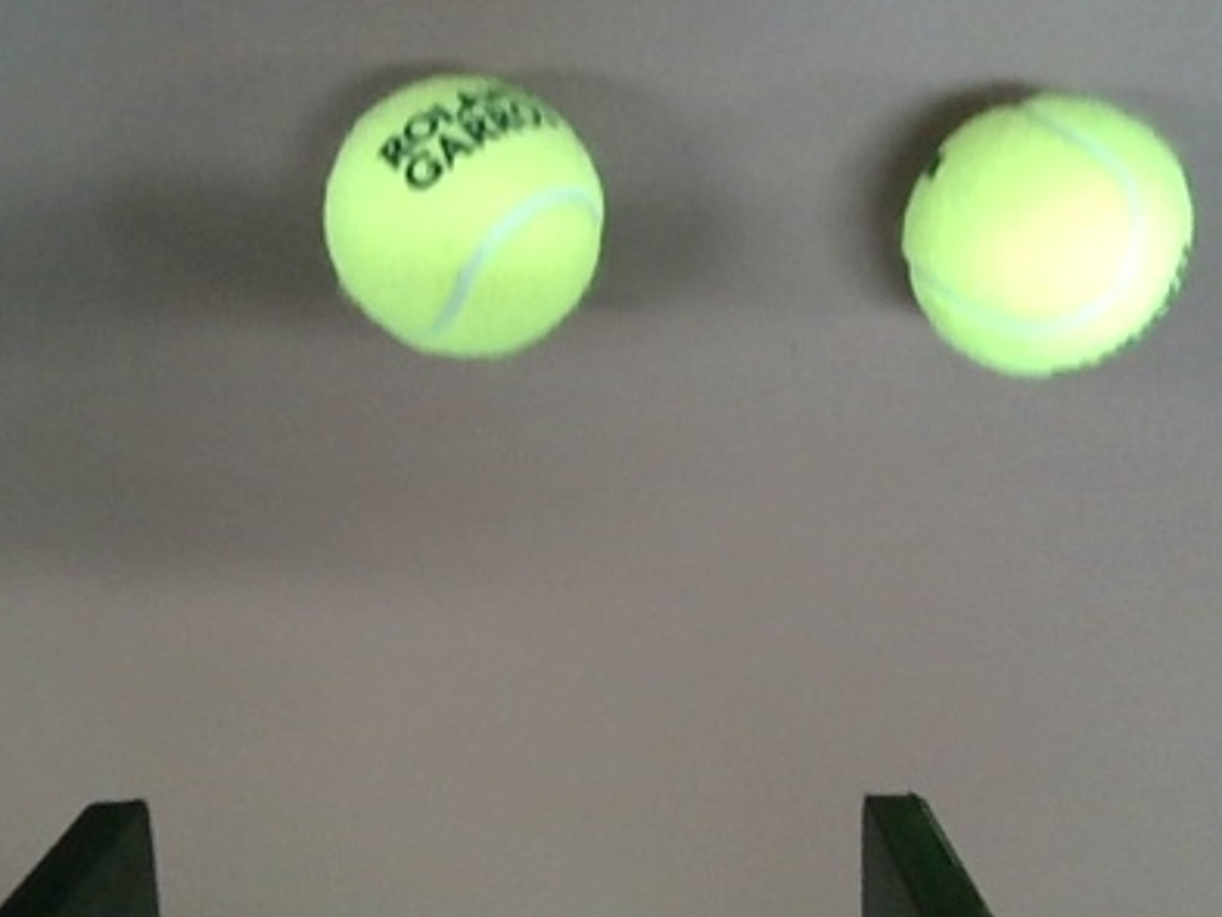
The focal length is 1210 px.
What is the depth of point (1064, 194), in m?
0.27
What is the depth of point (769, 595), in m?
0.39
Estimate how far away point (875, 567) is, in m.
0.39
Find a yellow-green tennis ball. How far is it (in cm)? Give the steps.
Location: (1049, 228)
Opposite edges: (908, 269), (1188, 199)
Apparent size = sqrt((1188 - 908)^2 + (269 - 199)^2) = 289 px
True size ≈ 6.4 cm
Depth = focal length * true size / apparent size = 1210 * 6.4 / 289 = 26.8 cm
